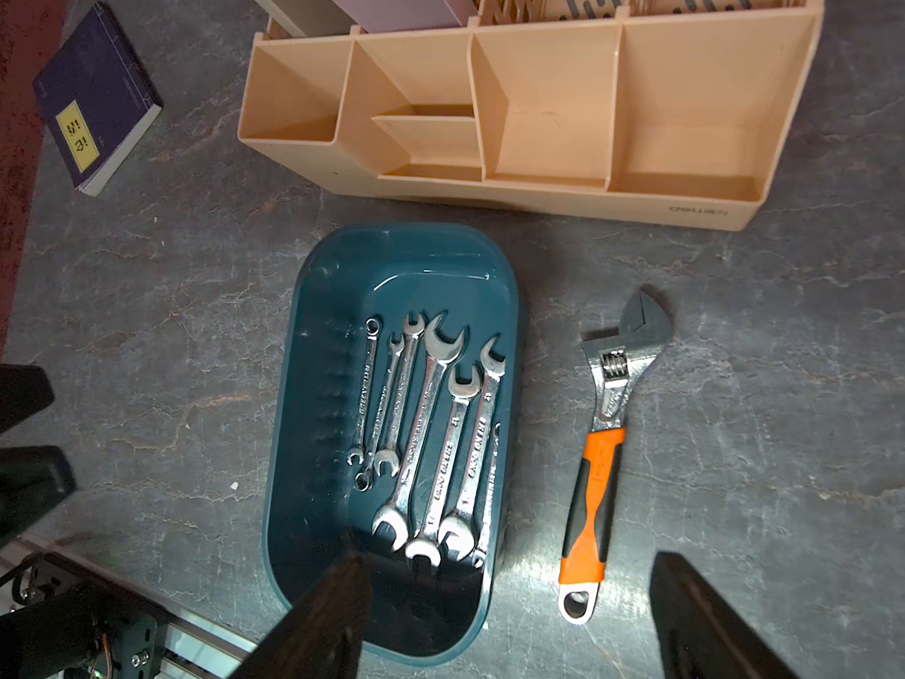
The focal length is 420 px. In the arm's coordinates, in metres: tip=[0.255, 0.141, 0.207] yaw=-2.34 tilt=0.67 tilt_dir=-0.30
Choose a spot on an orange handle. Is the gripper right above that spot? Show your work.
Orange handle: pixel (591, 512)
Where the gripper would land: (602, 467)
Gap right in the image ≈ -0.008 m
Gap up in the image ≈ -0.027 m
Image right, in the arm's axes = (cos(yaw), sin(yaw)) = (cos(-2.34), sin(-2.34)) = (-0.696, -0.718)
Image up, in the arm's axes = (-sin(yaw), cos(yaw)) = (0.718, -0.696)
Move = gap right × image right + gap up × image up = -0.008 × (-0.696, -0.718) + (-0.027) × (0.718, -0.696) = (-0.014, 0.025) m
New position = tip + move = (0.255, 0.141) + (-0.014, 0.025) = (0.241, 0.166) m
Length of the move = √((-0.014)² + 0.025²) = 0.029 m
Lined up (within 0.02 m)? 0.029 ≥ 0.02, so no
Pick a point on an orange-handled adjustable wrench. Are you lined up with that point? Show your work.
Orange-handled adjustable wrench: pixel (619, 358)
Where the gripper would land: (602, 467)
Gap right in the image ≈ 0.012 m
Gap up in the image ≈ 0.066 m
Image right, in the arm's axes = (cos(yaw), sin(yaw)) = (cos(-2.34), sin(-2.34)) = (-0.696, -0.718)
Image up, in the arm's axes = (-sin(yaw), cos(yaw)) = (0.718, -0.696)
Move = gap right × image right + gap up × image up = 0.012 × (-0.696, -0.718) + 0.066 × (0.718, -0.696) = (0.039, -0.055) m
New position = tip + move = (0.255, 0.141) + (0.039, -0.055) = (0.294, 0.086) m
Length of the move = √(0.039² + (-0.055)²) = 0.067 m
Lined up (within 0.02 m)? 0.067 ≥ 0.02, so no
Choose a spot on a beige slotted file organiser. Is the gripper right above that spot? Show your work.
Beige slotted file organiser: pixel (578, 106)
Where the gripper would land: (602, 467)
Gap right in the image ≈ -0.008 m
Gap up in the image ≈ 0.218 m
Image right, in the arm's axes = (cos(yaw), sin(yaw)) = (cos(-2.34), sin(-2.34)) = (-0.696, -0.718)
Image up, in the arm's axes = (-sin(yaw), cos(yaw)) = (0.718, -0.696)
Move = gap right × image right + gap up × image up = -0.008 × (-0.696, -0.718) + 0.218 × (0.718, -0.696) = (0.162, -0.146) m
New position = tip + move = (0.255, 0.141) + (0.162, -0.146) = (0.417, -0.005) m
Length of the move = √(0.162² + (-0.146)²) = 0.218 m
Lined up (within 0.02 m)? 0.218 ≥ 0.02, so no
